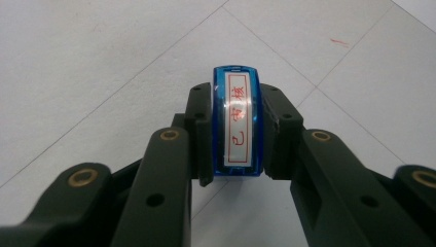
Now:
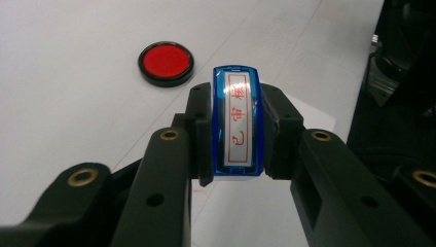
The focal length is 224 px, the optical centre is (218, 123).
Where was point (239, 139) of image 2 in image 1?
moved
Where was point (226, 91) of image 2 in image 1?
moved
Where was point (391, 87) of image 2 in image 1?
out of view
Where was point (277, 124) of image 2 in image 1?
on the gripper
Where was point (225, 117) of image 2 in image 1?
moved
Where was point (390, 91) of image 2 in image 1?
out of view
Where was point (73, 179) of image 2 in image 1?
on the gripper
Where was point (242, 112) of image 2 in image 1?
moved
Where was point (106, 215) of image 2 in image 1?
on the gripper
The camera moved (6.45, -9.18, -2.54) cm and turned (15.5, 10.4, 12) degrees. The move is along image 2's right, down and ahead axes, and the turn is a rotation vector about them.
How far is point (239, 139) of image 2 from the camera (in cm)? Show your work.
Match in image 1: it moved, so can't triangulate
Depth: about 10.1 cm
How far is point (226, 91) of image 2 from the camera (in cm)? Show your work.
Match in image 1: it moved, so can't triangulate
Depth: about 10.4 cm
